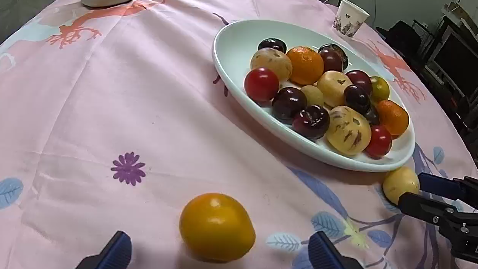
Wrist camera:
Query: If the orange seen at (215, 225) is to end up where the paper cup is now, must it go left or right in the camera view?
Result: Right.
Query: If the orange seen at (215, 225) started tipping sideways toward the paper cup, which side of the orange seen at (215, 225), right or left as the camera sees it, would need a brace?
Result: Right.
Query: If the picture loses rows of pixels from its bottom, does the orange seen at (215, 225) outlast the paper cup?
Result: No.
